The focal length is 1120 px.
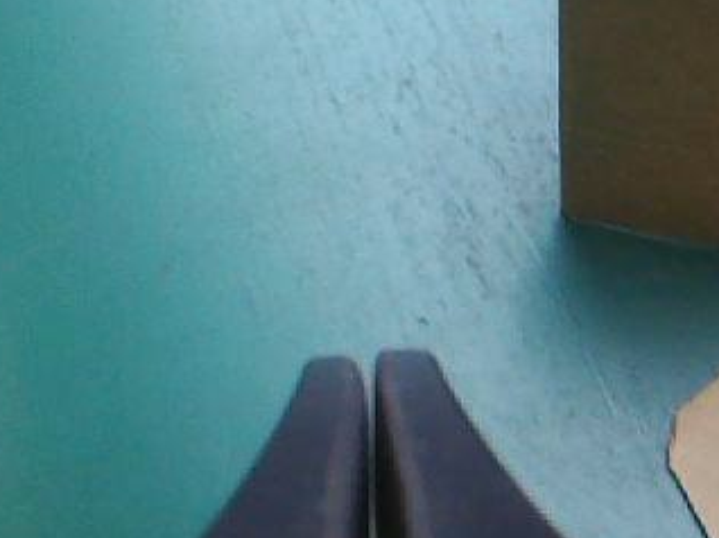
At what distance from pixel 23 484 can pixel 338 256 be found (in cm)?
12.5

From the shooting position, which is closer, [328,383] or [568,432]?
[328,383]

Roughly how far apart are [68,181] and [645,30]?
220mm

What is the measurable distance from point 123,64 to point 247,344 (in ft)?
0.419

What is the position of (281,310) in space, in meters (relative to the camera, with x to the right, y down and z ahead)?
(-0.026, 0.014, 0.382)

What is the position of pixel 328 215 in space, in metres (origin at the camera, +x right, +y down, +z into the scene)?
(-0.011, -0.019, 0.394)

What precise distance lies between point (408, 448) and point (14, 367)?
31.1 cm

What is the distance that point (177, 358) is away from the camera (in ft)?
1.242

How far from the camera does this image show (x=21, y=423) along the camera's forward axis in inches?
14.76

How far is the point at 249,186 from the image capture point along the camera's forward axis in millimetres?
402

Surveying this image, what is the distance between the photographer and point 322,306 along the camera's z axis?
0.381m

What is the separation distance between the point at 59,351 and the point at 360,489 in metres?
0.303

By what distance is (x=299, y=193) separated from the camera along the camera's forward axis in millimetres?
399

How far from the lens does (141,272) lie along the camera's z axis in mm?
392

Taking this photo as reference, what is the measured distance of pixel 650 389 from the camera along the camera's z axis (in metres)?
0.361

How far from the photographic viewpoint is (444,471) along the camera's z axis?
0.093 meters

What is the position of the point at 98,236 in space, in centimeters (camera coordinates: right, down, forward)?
(-9.3, -1.2, 39.9)

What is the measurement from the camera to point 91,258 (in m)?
0.396

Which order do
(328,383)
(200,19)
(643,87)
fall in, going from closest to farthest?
(328,383)
(643,87)
(200,19)

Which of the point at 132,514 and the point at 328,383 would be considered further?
the point at 132,514

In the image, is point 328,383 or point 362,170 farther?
point 362,170

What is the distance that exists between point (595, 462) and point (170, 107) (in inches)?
7.79

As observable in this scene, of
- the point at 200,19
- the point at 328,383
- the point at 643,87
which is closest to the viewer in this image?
the point at 328,383
